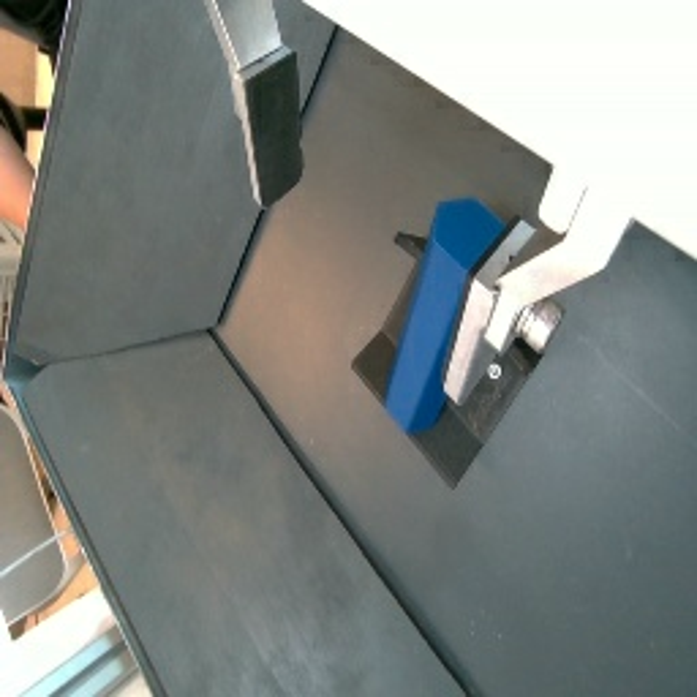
**Tell me if pixel (360, 646) is nearer to the camera than 90 centimeters.**
yes

**Tell me if pixel (254, 600) is nearer to the camera than 80 centimeters.**
yes

**Tell me if pixel (668, 442) is nearer to the camera than 18 centimeters.**
no

**Tell me if pixel (249, 485) is nearer to the camera than 80 centimeters.**
yes

